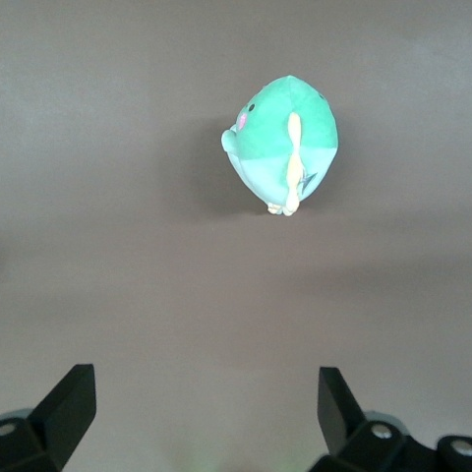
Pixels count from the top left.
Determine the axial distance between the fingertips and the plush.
206 mm

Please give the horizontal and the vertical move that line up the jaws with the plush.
right by 54 mm; up by 123 mm

